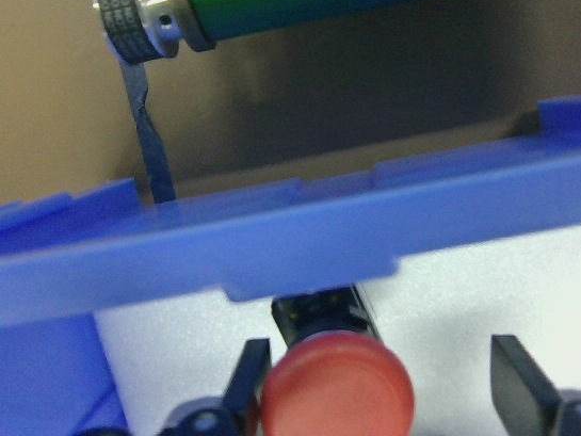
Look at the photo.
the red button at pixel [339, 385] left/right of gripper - Left.
